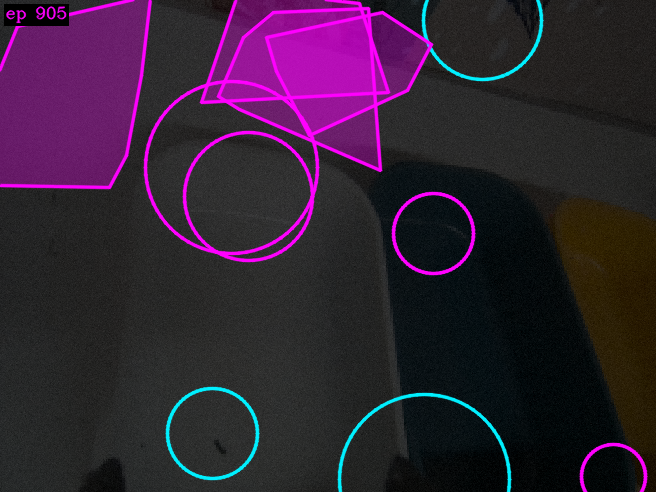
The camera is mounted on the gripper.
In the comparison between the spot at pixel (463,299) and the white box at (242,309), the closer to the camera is the white box at (242,309).
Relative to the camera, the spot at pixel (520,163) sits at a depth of 500 mm.
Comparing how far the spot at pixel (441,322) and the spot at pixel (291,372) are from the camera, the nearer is the spot at pixel (291,372).
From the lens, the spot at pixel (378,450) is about 228 mm away.
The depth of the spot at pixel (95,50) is 302 mm.
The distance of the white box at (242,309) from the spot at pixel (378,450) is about 122 mm.
